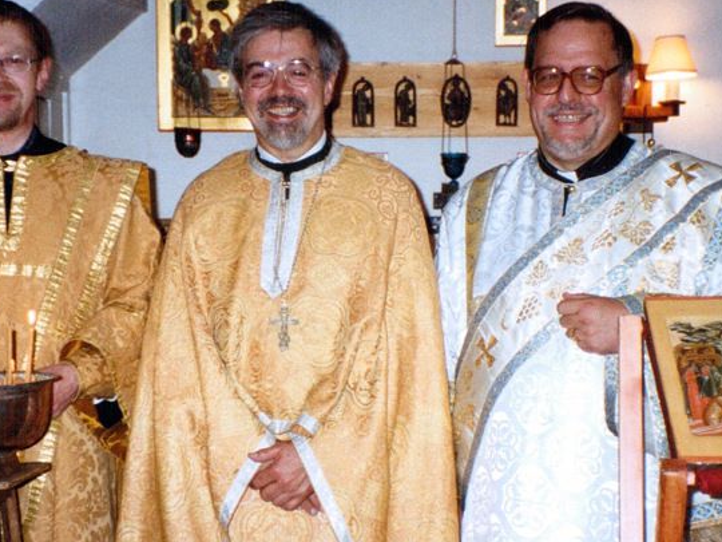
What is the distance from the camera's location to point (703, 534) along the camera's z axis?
7.44 ft

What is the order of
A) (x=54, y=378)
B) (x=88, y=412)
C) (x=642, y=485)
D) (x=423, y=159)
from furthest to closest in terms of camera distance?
(x=423, y=159)
(x=88, y=412)
(x=54, y=378)
(x=642, y=485)

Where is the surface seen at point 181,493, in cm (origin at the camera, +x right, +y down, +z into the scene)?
(-46, 57, 240)

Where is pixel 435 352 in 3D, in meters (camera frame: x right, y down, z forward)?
(0.19, 0.21, 2.40)

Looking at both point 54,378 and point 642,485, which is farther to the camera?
point 54,378

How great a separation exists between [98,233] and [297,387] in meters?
0.80

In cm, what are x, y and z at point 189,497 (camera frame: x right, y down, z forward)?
(-44, 58, 239)

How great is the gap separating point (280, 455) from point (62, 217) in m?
0.99

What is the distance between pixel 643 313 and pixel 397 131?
2984mm

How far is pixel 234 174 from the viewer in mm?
2617

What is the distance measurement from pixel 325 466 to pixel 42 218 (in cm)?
112

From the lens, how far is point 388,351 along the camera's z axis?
7.94ft

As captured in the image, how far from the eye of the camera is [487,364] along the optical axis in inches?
96.0

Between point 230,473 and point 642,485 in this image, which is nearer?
point 642,485

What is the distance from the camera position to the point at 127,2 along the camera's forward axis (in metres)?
4.70

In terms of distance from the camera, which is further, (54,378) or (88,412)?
(88,412)

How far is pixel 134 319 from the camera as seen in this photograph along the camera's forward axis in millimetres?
2655

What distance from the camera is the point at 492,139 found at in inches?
190

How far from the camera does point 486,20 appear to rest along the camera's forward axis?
480 centimetres

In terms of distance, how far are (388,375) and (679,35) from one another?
2.98 metres

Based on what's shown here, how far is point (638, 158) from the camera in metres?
2.55

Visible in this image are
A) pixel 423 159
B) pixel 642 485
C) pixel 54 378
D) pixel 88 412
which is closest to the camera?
pixel 642 485

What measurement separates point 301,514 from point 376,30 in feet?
10.1
